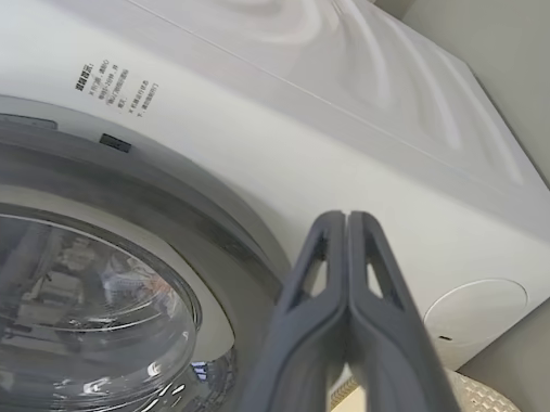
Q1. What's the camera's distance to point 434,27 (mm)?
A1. 865mm

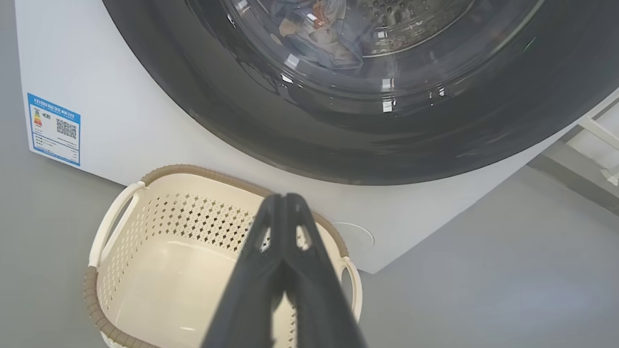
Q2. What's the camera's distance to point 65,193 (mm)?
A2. 450mm

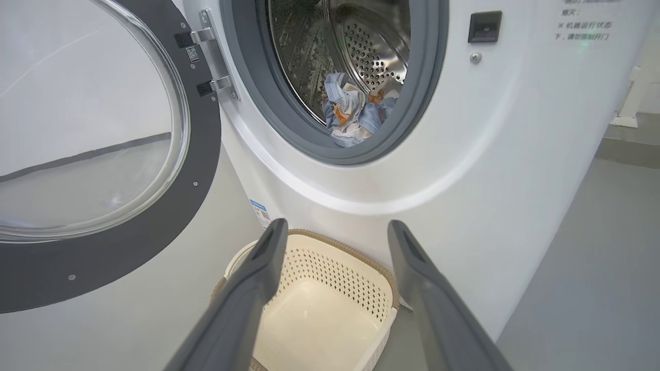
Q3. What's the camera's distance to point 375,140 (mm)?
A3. 302mm

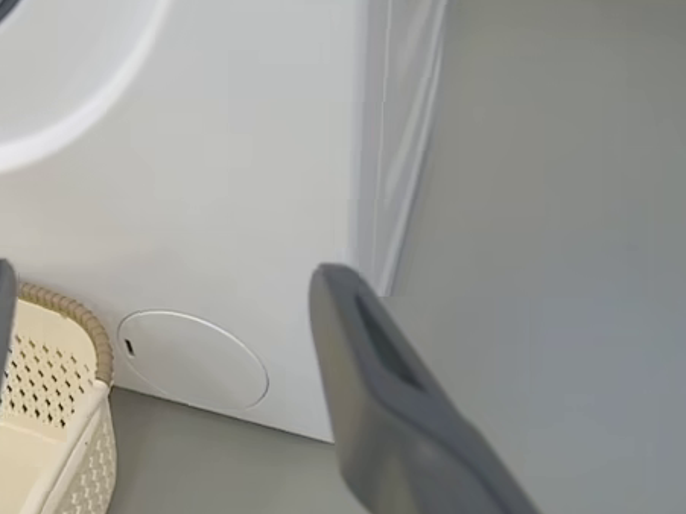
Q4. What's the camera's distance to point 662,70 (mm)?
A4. 807mm

